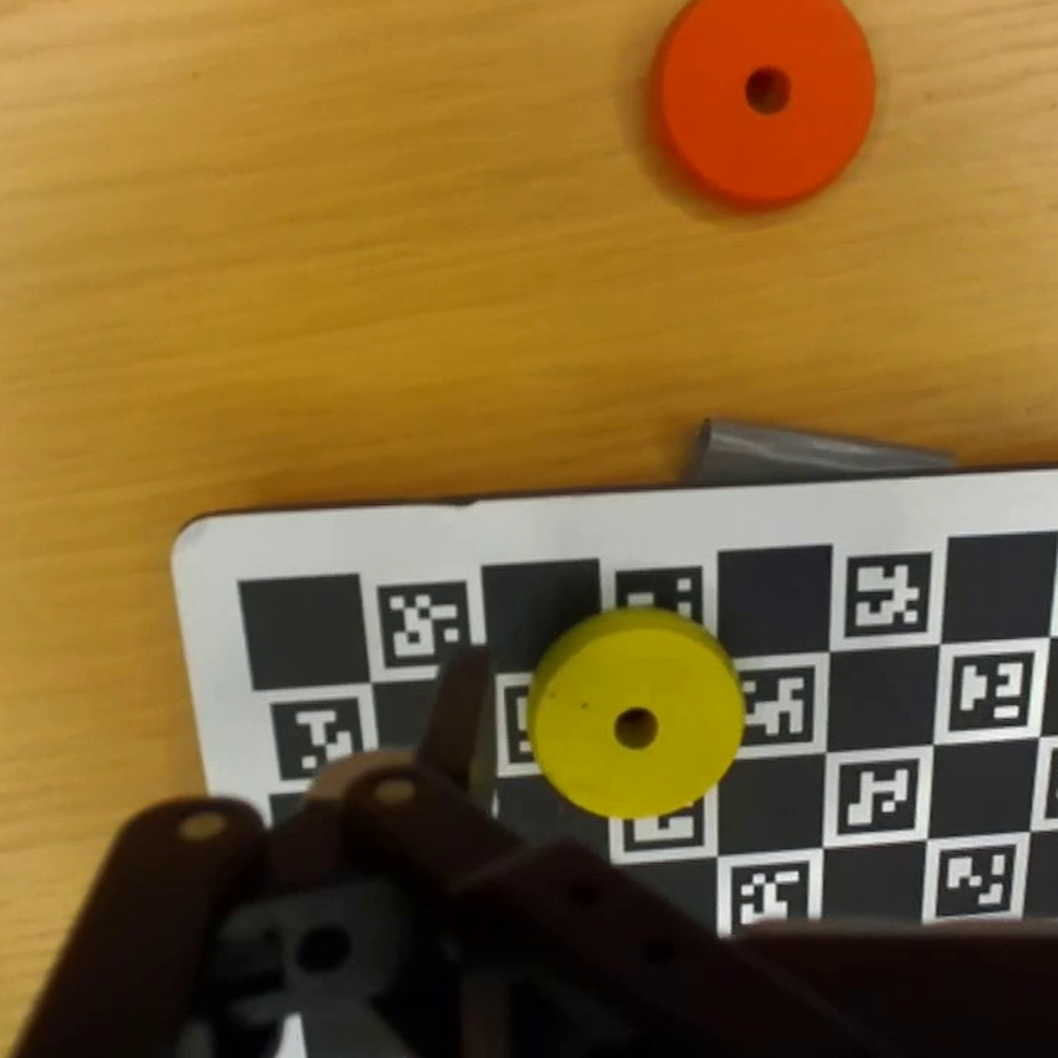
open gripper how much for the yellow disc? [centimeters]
3.7

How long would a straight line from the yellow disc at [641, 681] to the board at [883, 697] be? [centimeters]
4.7

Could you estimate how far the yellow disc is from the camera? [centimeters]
17.8

